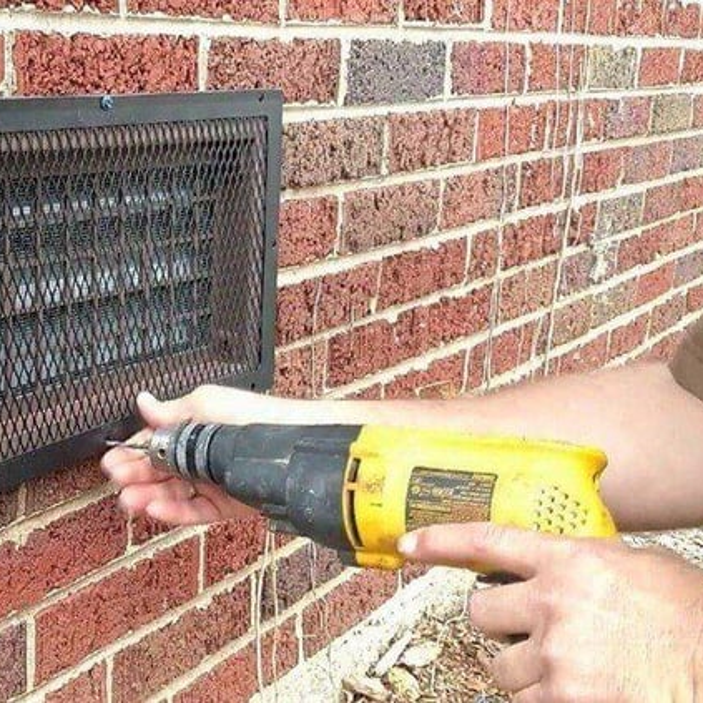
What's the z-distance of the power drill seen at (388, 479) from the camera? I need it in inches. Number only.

35.2

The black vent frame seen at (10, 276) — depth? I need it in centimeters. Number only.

96.9

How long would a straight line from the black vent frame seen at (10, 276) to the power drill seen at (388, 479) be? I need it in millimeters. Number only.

247

